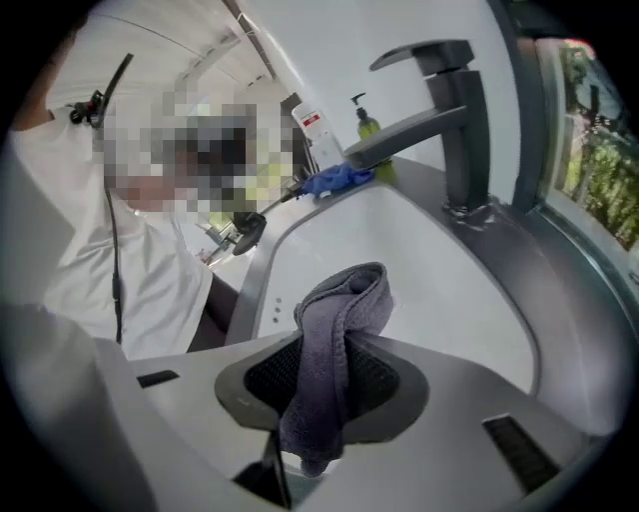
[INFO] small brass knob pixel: No small brass knob in this image
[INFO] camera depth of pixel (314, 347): 9 centimetres
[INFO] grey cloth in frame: Yes
